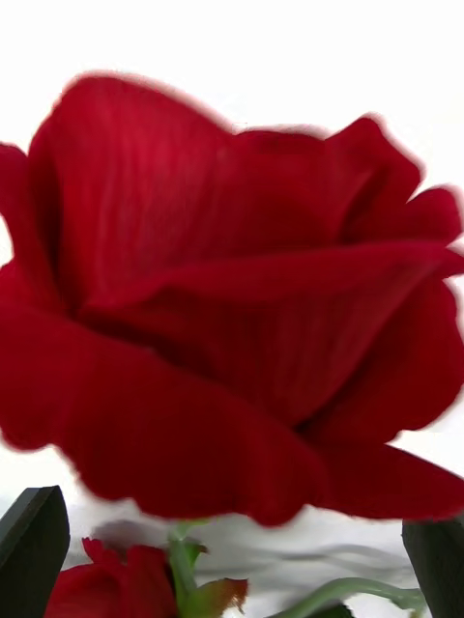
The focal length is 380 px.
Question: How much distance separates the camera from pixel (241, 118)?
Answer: Along the camera's viewing axis, pixel (241, 118) is 3.3 in out.

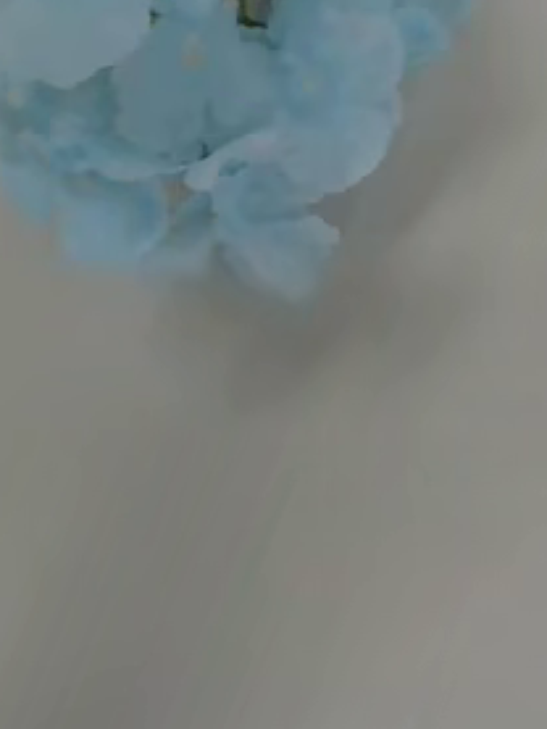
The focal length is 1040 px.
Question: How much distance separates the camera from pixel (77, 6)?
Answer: Along the camera's viewing axis, pixel (77, 6) is 8.7 in out.

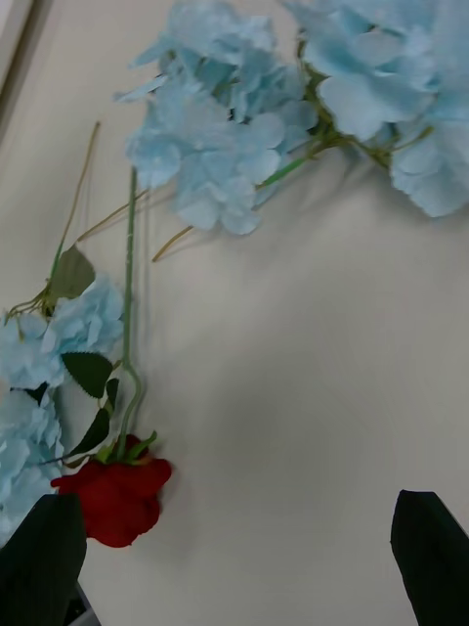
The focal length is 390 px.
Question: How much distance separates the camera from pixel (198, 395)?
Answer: Along the camera's viewing axis, pixel (198, 395) is 12.7 in out.

